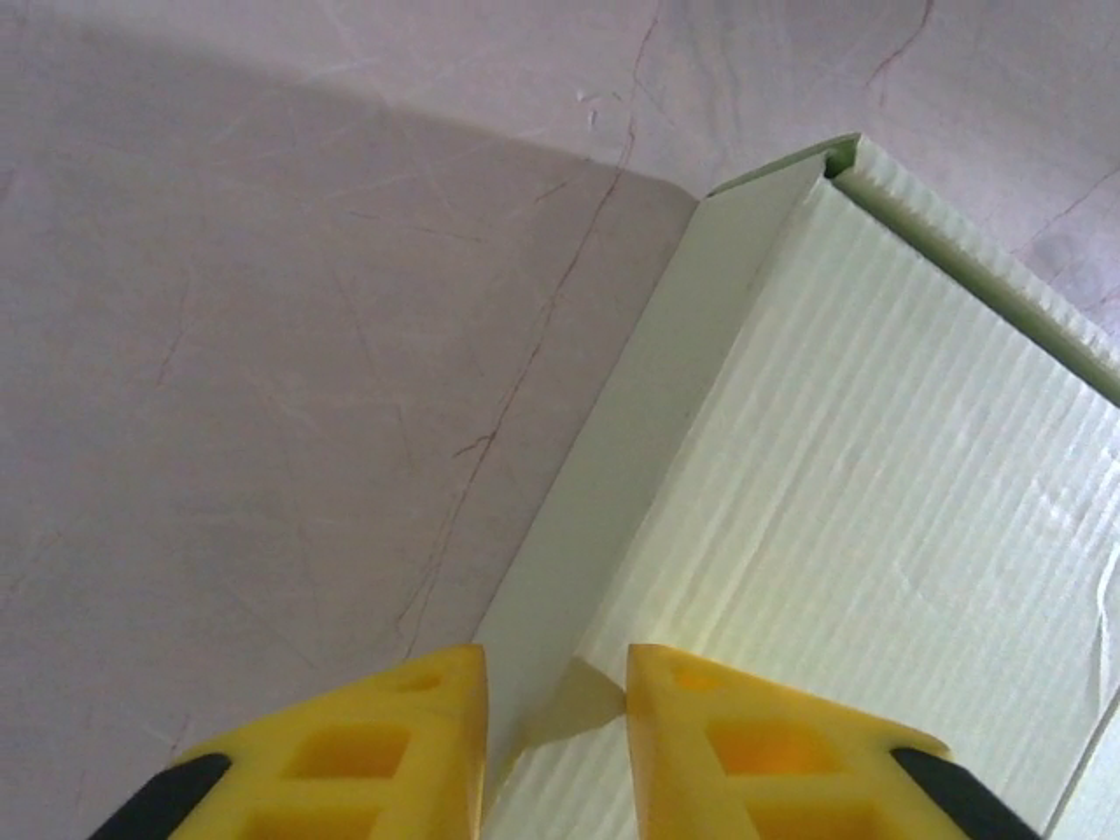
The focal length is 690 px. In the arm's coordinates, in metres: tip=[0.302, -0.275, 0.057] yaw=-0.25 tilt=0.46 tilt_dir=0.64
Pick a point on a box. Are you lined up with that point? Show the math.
Box: pixel (837, 485)
Going straight down, the gripper lands at: (555, 682)
Error right in the image ≈ 0.041 m
Error up in the image ≈ 0.025 m
Image right, in the arm's axes = (cos(yaw), sin(yaw)) = (cos(-0.25), sin(-0.25)) = (0.969, -0.247)
Image up, in the arm's axes = (-sin(yaw), cos(yaw)) = (0.247, 0.969)
Move = error right * image right + error up * image up = 0.041 * (0.969, -0.247) + 0.025 * (0.247, 0.969) = (0.046, 0.014) m
Target = tip + move = (0.302, -0.275) + (0.046, 0.014) = (0.348, -0.261) m
Distance to move = sqrt(0.046^2 + 0.014^2) = 0.048 m
Lined up (within 0.02 m)? 0.048 >= 0.02, so no
